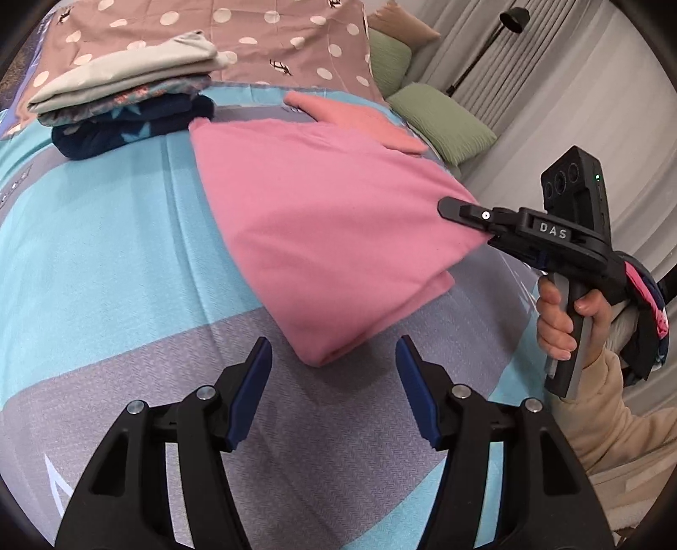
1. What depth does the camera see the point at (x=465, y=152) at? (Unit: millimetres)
About 920 millimetres
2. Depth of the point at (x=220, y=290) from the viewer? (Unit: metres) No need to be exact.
About 0.16 metres
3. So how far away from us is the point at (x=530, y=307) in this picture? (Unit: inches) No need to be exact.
About 13 inches
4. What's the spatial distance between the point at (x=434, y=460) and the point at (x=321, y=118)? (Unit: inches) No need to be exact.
About 18 inches
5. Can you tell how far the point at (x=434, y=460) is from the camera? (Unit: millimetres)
About 142 millimetres
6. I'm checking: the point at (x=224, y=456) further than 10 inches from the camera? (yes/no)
No
